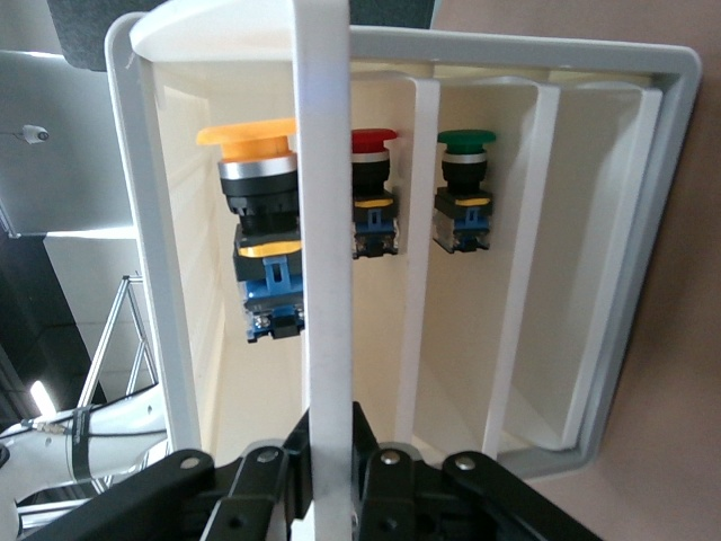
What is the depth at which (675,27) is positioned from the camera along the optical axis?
0.818 feet

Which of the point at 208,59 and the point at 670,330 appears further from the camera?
the point at 670,330

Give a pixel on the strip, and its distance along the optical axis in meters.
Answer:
(326, 283), 0.118 meters

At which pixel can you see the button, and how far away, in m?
(263,236), 0.178 m

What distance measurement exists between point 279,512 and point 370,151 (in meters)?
0.206

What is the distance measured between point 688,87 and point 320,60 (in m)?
0.233

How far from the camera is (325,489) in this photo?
0.132m

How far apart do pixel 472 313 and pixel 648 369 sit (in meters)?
0.114

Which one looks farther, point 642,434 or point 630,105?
point 642,434

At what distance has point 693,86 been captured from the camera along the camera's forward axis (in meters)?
0.233

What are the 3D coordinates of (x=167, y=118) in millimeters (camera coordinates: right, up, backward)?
(-95, 75, -209)

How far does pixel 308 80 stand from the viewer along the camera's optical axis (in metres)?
0.101

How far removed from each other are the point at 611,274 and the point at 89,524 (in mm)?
285

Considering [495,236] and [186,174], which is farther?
[495,236]

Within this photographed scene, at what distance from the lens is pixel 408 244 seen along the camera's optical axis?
234 mm

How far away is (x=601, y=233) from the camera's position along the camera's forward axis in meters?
0.276

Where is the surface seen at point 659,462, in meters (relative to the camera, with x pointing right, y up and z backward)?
(0.183, -0.116, -0.268)

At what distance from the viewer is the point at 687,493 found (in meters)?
0.251

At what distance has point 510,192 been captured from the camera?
0.261 meters
